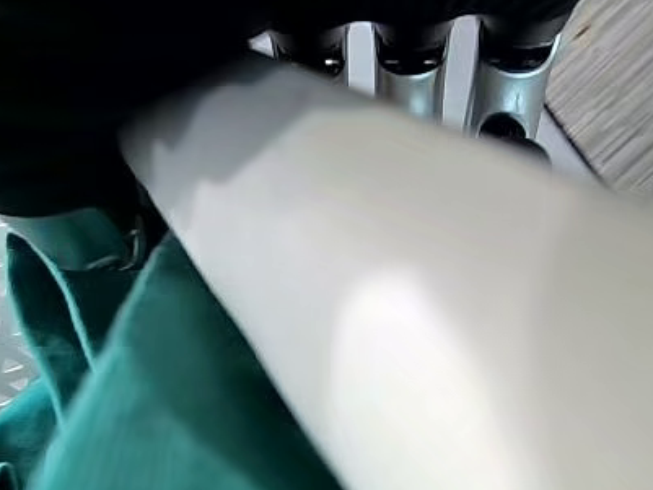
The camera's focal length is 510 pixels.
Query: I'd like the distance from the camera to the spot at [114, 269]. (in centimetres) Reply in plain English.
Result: The distance between the lens and the spot at [114, 269] is 8.9 centimetres.
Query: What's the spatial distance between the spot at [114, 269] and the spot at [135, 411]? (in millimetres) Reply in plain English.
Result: In the real scene, the spot at [114, 269] and the spot at [135, 411] are separated by 42 millimetres, point to point.
